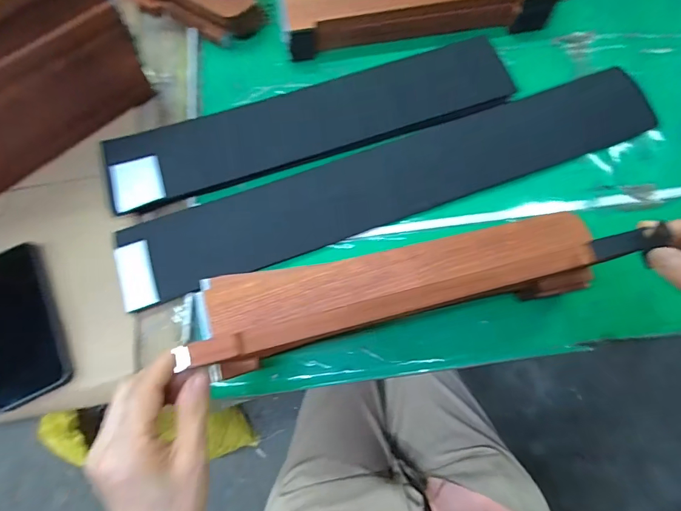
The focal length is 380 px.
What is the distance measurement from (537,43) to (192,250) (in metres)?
0.509

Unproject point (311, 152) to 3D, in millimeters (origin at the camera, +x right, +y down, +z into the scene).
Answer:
(-34, -123, 458)

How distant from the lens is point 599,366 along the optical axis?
0.943 m

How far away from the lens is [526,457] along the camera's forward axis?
0.986 metres

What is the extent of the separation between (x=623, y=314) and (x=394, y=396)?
0.315m

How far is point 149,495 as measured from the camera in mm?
211

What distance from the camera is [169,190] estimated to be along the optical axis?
44.9 centimetres

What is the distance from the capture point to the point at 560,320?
0.406 metres

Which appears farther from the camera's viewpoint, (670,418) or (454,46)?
(670,418)

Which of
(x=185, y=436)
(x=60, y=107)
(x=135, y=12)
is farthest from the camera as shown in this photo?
(x=135, y=12)

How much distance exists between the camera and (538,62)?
0.482m

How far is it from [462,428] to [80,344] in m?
0.454

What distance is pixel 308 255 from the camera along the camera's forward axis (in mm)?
426

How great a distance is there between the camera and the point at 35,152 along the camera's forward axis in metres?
0.485

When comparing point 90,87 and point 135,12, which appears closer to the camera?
point 90,87

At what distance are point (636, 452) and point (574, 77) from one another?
94.3 centimetres

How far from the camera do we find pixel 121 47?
44.1cm

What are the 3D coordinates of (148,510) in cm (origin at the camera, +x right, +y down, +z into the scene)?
(-10.3, 13.8, 21.1)

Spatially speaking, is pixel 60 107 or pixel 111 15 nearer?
pixel 111 15

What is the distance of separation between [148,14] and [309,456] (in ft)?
2.147

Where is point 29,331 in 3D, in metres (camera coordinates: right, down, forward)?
(-0.317, 0.077, 0.405)

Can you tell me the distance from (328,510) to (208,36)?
629 millimetres

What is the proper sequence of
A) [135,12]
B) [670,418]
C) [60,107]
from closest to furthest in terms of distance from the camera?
1. [60,107]
2. [135,12]
3. [670,418]
